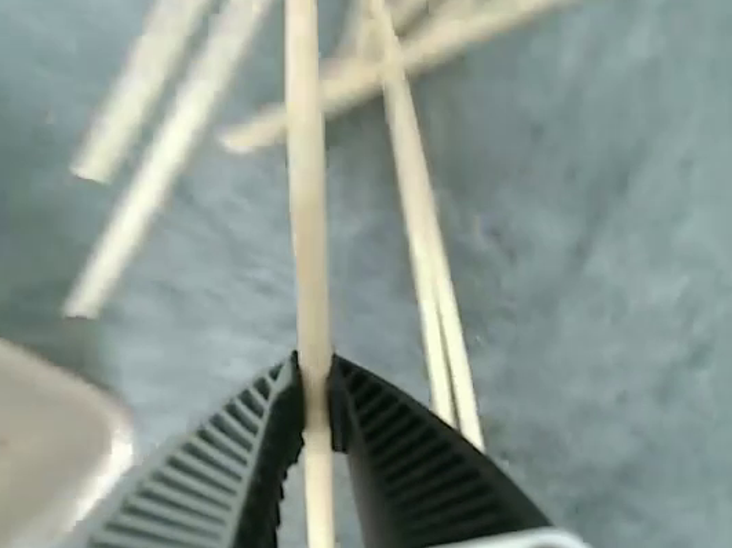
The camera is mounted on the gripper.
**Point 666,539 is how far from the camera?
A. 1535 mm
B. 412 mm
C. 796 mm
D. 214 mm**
D.

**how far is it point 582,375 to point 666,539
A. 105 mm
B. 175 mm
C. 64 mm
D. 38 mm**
C.

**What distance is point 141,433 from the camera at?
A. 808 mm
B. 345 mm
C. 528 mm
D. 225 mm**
D.

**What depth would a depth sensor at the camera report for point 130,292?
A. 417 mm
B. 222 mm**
B.

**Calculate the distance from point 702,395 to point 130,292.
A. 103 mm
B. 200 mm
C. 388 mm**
B.

